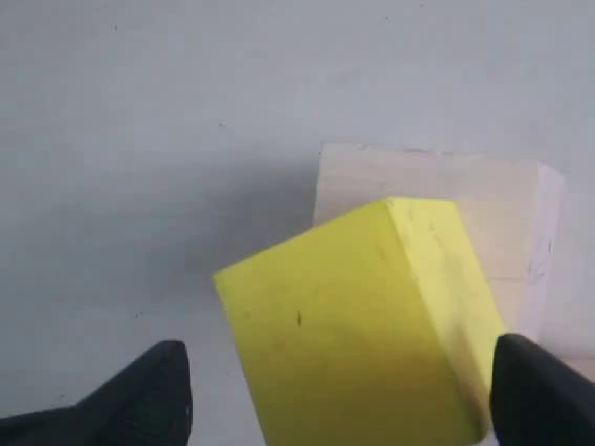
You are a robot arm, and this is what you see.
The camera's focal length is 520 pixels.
**Compute the left/right, up/down and forward/back components of the move to the yellow cube at (367, 325), in the hand frame.**
Right by 0.007 metres, up by 0.008 metres, forward by 0.009 metres

